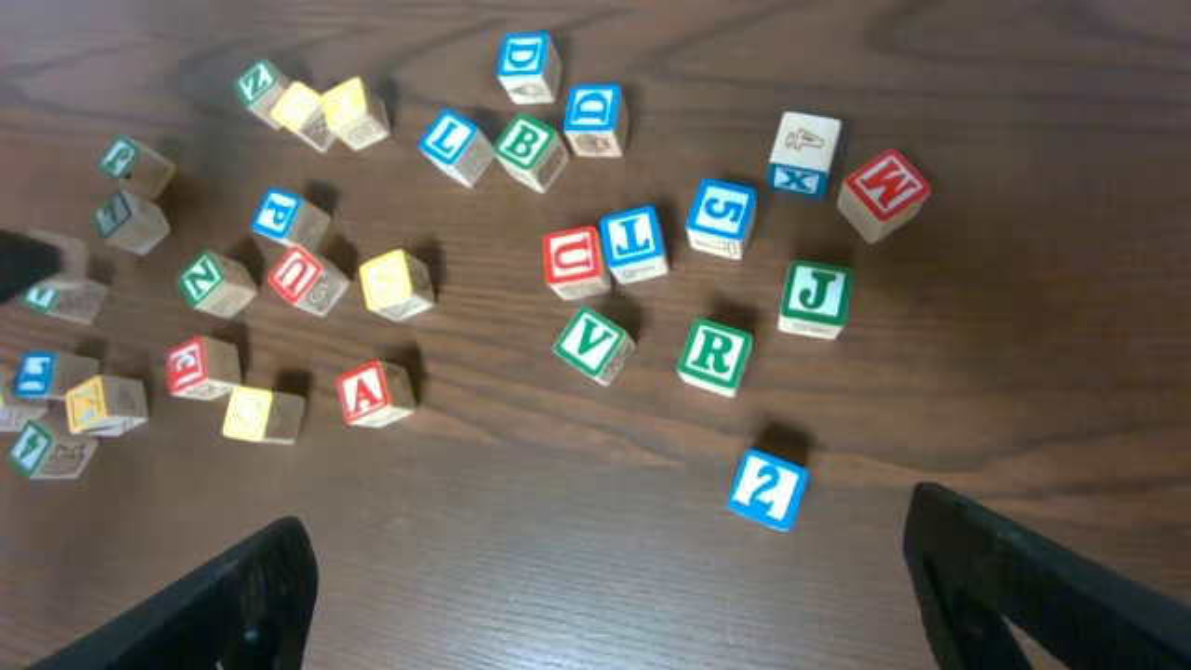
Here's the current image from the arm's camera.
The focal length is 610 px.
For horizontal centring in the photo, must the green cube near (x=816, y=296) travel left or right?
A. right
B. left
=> B
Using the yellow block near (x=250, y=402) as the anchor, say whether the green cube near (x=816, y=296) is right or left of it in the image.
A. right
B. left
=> A
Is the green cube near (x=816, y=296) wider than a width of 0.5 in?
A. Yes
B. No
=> A
